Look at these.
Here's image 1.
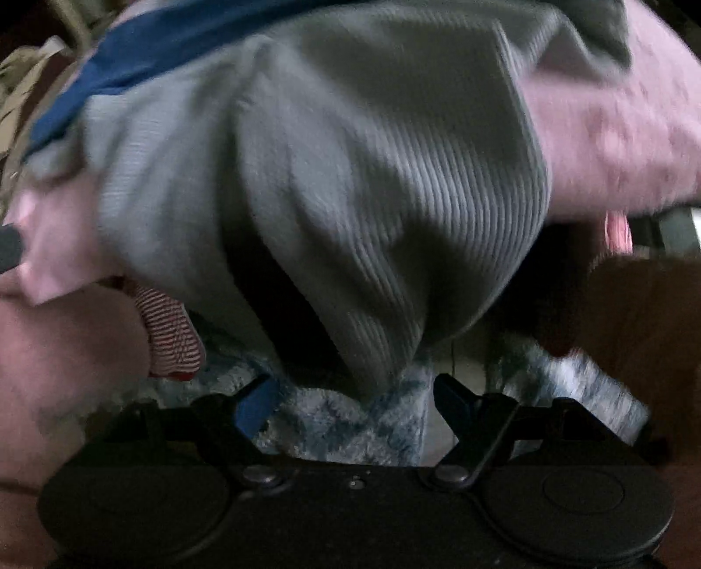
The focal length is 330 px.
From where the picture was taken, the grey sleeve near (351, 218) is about 10.3 cm away.
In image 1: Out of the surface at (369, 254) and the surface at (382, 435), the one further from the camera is the surface at (382, 435).
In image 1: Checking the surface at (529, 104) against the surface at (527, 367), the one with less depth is the surface at (529, 104).
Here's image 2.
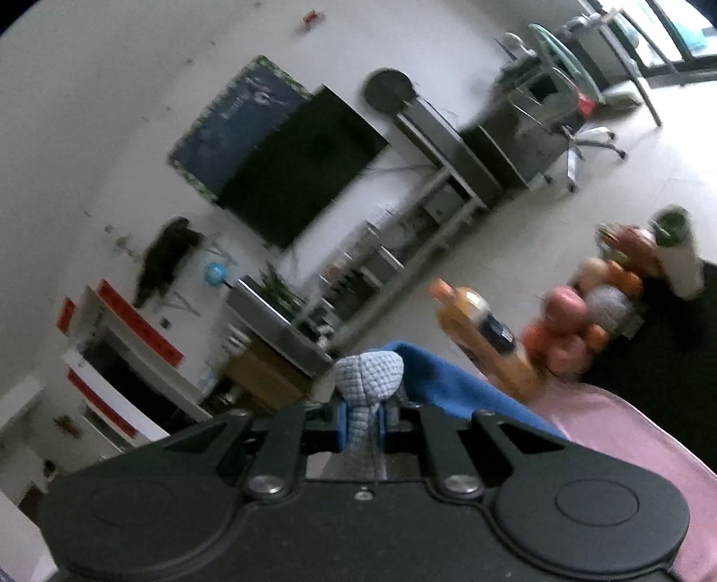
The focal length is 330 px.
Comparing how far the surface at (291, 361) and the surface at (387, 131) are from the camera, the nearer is the surface at (387, 131).
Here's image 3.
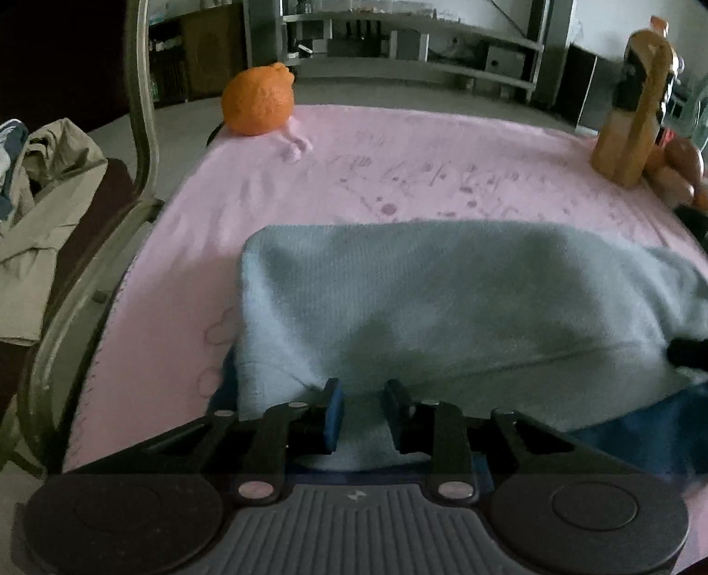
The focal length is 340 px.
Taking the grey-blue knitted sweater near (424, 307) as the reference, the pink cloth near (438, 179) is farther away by 14.9 cm.
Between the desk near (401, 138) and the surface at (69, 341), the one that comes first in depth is the surface at (69, 341).
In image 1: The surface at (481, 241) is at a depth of 10.5 cm.
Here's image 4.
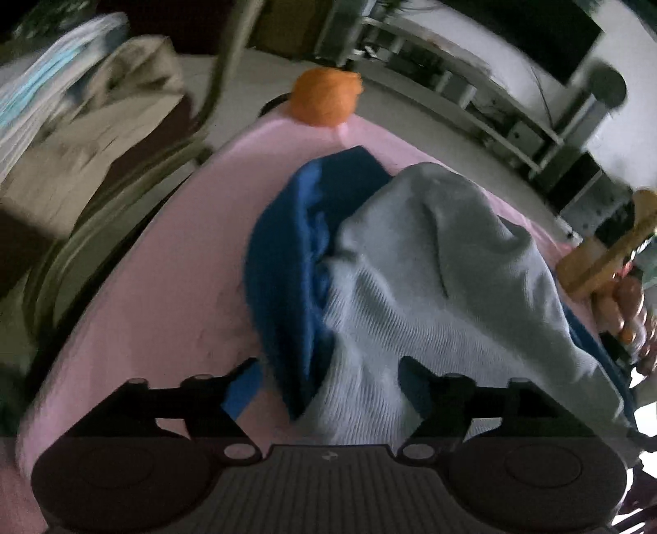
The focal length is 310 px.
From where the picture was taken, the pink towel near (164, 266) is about 20.7 cm away.
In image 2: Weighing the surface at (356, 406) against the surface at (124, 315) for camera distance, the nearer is the surface at (356, 406).
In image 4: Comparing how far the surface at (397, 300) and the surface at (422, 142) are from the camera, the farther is the surface at (422, 142).
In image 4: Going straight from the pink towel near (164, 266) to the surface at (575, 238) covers 247.3 cm.
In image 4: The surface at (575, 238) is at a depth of 169.9 cm.
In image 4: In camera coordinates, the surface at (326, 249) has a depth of 25.1 cm.
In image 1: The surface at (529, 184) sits 9.6 cm from the camera.
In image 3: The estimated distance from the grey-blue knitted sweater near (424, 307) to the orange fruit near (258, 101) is 33.4 cm.
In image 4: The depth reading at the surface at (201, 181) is 26.6 cm.
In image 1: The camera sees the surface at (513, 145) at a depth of 9.4 cm.
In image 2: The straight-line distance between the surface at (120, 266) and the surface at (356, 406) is 306.7 cm.
